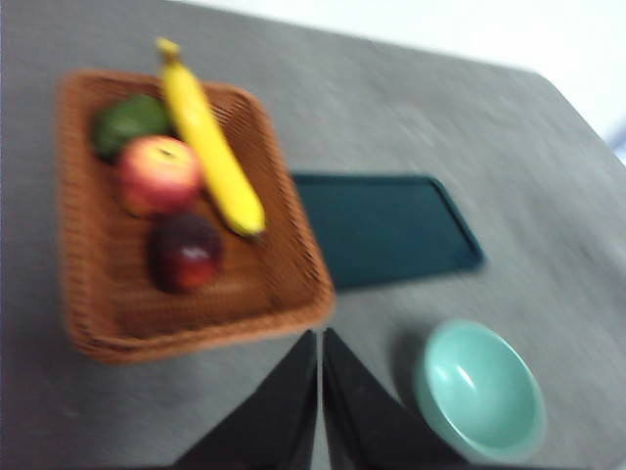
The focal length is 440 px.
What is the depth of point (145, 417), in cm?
32.6
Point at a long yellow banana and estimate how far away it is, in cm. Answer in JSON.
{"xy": [210, 146], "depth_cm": 42.9}
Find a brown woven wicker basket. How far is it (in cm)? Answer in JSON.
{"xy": [283, 294], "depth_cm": 40.2}
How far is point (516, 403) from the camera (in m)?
0.424
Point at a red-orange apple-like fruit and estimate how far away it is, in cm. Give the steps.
Position in the image: (157, 173)
Endpoints: (158, 136), (158, 212)
Size in the image = 212 − 136 = 76 px
True size ≈ 6.6 cm
Distance = focal length × true size ÷ size in the image = 440 × 6.6 ÷ 76 = 38.2 cm
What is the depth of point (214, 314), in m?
0.383
